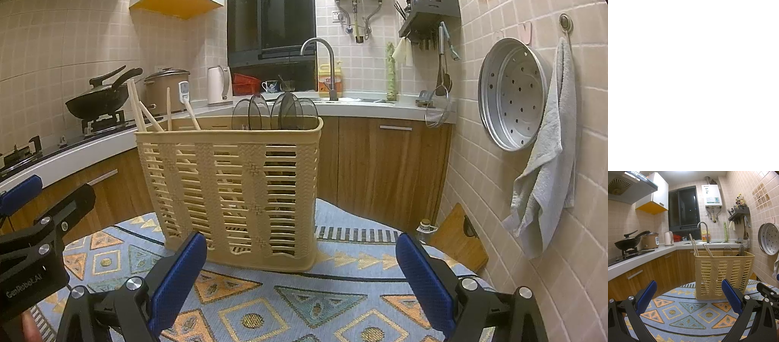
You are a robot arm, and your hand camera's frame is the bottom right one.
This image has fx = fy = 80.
The 3D distance between the wok at (629, 243) and the beige slotted utensil basket at (723, 275) comes to 78 cm.
The 3D distance between the patterned blue cloth at (689, 313) and point (692, 226) comes to 164 cm.
The 3D distance between point (625, 255) and the kitchen counter at (637, 259) comes to 32 cm.
The 3D distance between point (624, 267) and point (682, 261) comes to 86 cm.
